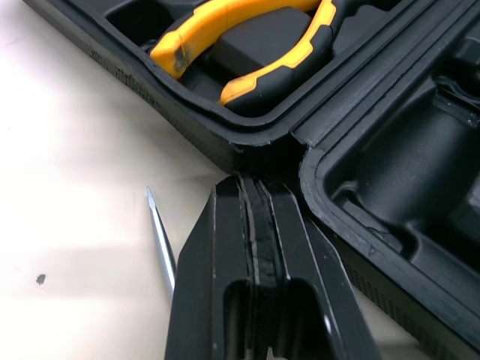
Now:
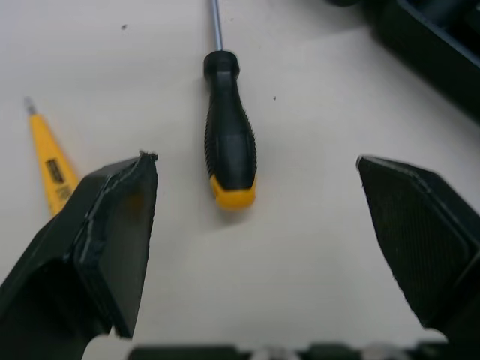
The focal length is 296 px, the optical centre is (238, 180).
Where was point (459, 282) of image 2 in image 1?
on the gripper
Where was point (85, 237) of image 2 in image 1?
on the gripper
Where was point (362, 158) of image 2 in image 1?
on the gripper
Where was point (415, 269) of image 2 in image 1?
on the gripper
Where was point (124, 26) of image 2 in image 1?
out of view
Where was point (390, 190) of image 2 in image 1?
on the gripper
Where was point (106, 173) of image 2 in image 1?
on the gripper
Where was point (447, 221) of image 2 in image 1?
on the gripper
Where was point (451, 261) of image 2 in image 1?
on the gripper
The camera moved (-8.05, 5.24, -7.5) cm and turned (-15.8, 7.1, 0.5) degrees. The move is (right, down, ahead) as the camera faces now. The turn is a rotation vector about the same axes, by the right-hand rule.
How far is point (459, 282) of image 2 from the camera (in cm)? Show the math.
In image 1: it moves with the camera, so can't triangulate
Depth by eye ≈ 5.8 cm
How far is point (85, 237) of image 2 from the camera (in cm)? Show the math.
In image 1: it moves with the camera, so can't triangulate
Depth by eye ≈ 5.7 cm
